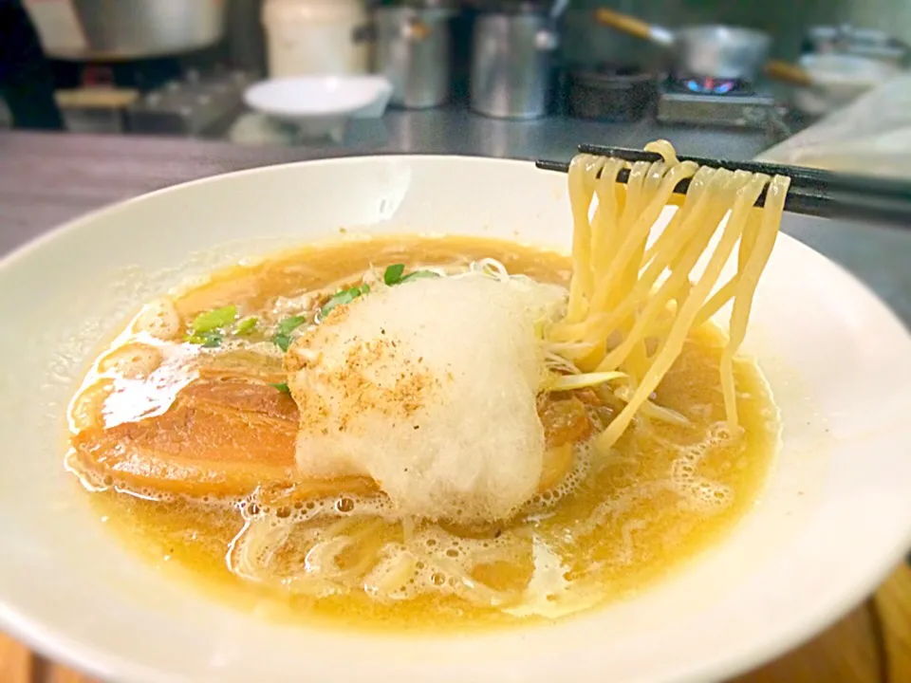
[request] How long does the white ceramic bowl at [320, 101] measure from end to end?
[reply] 0.7 ft
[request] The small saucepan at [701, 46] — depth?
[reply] 7.8 ft
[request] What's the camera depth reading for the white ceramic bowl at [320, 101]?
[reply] 5.3 ft
